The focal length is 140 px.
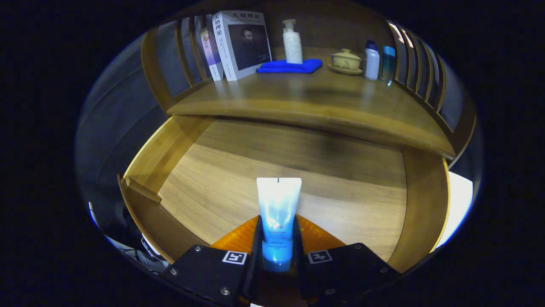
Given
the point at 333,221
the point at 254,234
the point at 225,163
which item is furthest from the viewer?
the point at 225,163

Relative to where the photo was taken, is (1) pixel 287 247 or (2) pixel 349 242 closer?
(1) pixel 287 247

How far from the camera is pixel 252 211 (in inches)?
7.56

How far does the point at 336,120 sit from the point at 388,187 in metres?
0.172

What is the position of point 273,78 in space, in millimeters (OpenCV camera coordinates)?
(-7, -188, 239)

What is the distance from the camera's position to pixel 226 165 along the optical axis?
10.01 inches

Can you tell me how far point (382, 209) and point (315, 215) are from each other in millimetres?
112

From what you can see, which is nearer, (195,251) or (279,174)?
(195,251)

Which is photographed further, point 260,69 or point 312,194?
point 260,69

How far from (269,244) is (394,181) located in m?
0.232

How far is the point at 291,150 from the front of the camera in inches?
10.03

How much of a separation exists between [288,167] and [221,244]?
0.176 m

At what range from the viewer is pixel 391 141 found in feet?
0.359

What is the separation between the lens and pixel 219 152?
0.913 ft

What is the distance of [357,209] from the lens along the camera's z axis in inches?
6.60

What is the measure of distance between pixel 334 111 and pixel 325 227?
0.168m

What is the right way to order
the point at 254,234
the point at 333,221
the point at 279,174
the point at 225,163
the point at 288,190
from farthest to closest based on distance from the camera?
the point at 225,163
the point at 279,174
the point at 333,221
the point at 288,190
the point at 254,234

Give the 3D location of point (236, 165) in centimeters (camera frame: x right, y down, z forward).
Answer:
(-7.3, 1.3, 25.1)

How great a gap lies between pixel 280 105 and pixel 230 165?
0.161 meters

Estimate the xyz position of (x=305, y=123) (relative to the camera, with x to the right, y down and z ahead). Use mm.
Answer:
(30, -43, 138)

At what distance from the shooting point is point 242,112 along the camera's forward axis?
16.0cm

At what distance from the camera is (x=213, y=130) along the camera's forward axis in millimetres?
334

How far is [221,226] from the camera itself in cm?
18.0
